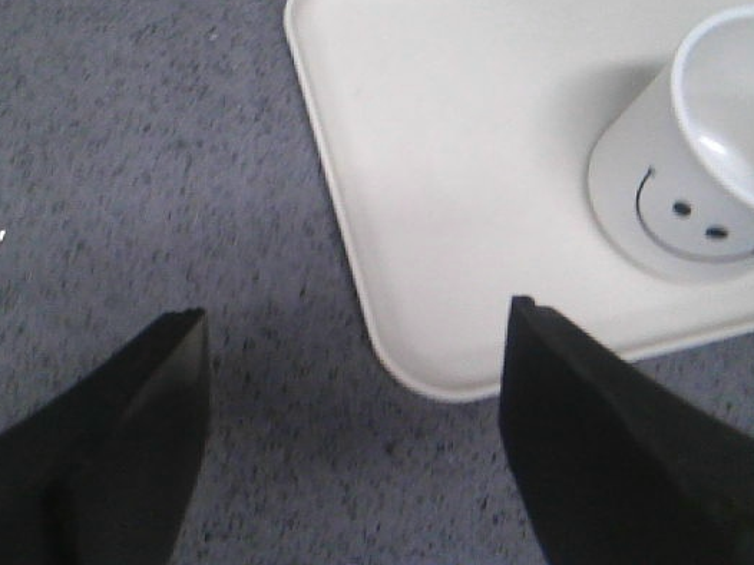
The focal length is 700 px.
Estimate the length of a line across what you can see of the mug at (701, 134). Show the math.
True span ≈ 10.1 cm
Endpoints: (701, 22), (701, 278)
Span in pixels = 278 - 22 = 256 px
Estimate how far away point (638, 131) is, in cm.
27.0
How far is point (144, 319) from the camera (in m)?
0.281
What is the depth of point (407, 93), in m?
0.333
